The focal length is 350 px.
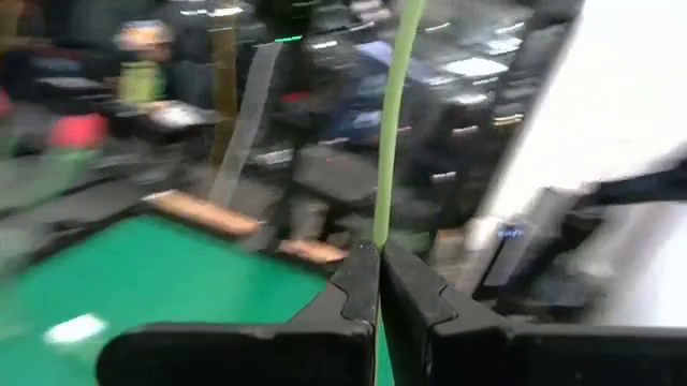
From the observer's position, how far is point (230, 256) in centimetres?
87.8

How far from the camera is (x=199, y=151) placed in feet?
9.11

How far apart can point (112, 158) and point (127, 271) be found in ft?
10.06

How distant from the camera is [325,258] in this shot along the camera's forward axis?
3.377 ft

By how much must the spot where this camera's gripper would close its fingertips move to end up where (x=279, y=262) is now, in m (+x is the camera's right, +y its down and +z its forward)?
(-0.190, 0.156, 0.825)

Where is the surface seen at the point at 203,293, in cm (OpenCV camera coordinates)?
(-29.8, 20.1, 72.1)

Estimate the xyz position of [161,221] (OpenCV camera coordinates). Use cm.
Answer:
(-49.4, 6.6, 92.5)

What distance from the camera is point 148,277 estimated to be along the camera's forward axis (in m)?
0.71

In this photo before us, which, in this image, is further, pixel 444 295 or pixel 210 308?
pixel 210 308

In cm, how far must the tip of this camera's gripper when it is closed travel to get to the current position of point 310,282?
82.1

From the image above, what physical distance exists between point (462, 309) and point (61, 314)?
711 mm

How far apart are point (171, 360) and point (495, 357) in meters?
0.04

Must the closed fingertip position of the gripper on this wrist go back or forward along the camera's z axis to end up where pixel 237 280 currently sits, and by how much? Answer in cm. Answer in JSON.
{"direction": "forward", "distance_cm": 68.9}

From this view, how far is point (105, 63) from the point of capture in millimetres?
2575

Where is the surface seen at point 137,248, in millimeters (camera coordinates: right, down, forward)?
(-473, 117, 783)

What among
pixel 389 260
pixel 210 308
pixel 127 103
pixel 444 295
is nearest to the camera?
pixel 444 295

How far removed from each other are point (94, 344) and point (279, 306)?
1.108 ft

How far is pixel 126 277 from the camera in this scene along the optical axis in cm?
68.8

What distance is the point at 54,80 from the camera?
7.602ft

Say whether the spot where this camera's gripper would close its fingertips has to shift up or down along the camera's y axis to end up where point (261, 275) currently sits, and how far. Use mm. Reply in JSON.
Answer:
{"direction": "down", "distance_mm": 173}

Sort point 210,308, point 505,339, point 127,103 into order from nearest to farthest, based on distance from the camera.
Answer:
1. point 505,339
2. point 210,308
3. point 127,103

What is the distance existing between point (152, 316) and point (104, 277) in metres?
0.14

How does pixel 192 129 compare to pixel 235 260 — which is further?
pixel 192 129

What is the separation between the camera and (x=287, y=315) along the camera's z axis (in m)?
0.74

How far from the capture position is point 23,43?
2.26m

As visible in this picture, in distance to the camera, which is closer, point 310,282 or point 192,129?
point 310,282

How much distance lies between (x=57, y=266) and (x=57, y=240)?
7.6 cm
